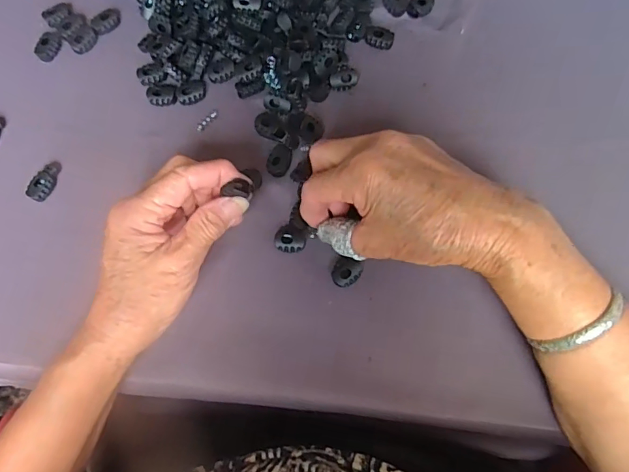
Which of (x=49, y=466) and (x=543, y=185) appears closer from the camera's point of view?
(x=49, y=466)

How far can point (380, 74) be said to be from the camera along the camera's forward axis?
14.64 inches

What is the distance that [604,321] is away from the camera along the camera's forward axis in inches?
9.62

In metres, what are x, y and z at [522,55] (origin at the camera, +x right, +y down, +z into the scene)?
(0.162, -0.141, 0.371)

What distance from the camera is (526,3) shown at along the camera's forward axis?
0.381m

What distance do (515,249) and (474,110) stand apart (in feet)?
0.513

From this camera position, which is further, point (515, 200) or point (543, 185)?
point (543, 185)

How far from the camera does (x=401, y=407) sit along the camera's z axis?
0.298 m

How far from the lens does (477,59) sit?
1.223 feet

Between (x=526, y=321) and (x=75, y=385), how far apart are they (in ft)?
0.846

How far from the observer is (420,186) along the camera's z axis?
0.254 metres

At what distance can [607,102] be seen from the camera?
1.151 ft

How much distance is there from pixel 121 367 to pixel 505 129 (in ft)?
1.035

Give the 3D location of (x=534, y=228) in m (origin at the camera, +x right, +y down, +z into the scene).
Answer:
(0.116, -0.004, 0.249)

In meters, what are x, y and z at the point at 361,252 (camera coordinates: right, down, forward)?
(0.029, 0.011, 0.288)

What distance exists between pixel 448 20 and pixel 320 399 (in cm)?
31.0

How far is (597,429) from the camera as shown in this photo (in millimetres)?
261

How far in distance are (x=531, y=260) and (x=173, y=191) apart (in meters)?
0.202

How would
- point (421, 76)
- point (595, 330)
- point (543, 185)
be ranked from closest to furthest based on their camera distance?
point (595, 330), point (543, 185), point (421, 76)

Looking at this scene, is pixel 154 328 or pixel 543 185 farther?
pixel 543 185

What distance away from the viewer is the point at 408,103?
36.7cm

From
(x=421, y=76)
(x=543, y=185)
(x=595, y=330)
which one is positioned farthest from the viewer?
(x=421, y=76)

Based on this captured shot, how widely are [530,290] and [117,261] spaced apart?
22.8 centimetres
